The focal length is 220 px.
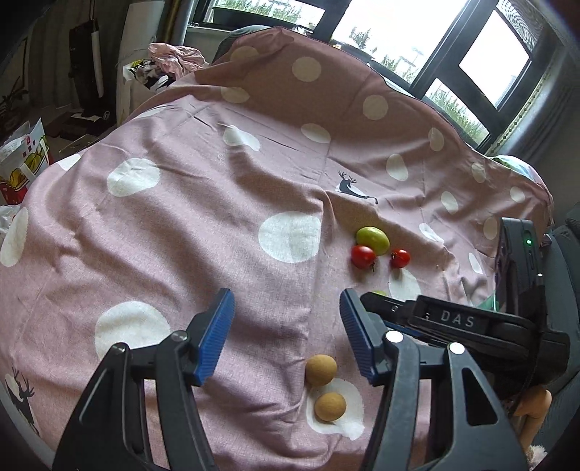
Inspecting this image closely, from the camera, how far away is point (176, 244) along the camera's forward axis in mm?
180

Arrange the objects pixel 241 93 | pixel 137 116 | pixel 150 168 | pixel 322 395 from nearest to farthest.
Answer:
pixel 322 395 → pixel 150 168 → pixel 137 116 → pixel 241 93

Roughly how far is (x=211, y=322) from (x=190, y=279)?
3.94 inches

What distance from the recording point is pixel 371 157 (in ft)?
1.382

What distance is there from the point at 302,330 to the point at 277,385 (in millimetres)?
46

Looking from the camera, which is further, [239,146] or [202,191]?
[239,146]

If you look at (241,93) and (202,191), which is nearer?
(202,191)

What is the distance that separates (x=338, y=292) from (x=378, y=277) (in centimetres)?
7.0

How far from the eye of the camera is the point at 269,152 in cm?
32.8

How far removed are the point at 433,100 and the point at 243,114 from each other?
121.7 centimetres

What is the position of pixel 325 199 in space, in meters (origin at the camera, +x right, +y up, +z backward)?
(0.041, 0.045, -0.258)

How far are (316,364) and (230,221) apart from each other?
0.514ft

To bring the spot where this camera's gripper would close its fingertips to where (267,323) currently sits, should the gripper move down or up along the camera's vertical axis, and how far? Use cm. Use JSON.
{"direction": "down", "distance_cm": 2.9}

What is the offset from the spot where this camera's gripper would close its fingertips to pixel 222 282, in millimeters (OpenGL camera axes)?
(-54, -1, -38)

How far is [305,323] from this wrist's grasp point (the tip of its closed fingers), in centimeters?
4.4

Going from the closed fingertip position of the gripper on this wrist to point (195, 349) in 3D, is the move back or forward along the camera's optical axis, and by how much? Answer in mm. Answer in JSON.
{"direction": "back", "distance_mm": 61}

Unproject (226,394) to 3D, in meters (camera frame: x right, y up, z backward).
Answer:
(-0.043, -0.105, -0.117)

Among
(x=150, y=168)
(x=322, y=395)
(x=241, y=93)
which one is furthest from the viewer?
(x=241, y=93)

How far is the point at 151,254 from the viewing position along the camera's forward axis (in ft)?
0.557

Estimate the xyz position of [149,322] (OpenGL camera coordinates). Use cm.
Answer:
(-11.0, -6.7, -13.8)

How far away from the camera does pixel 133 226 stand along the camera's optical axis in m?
0.175

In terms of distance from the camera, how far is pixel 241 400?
0.115 metres

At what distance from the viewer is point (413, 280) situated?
28.8 cm

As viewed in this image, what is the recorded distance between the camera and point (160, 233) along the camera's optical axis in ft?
0.592

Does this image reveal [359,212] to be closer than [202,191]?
No

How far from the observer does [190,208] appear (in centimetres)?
21.3

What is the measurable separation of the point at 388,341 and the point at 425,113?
622 mm
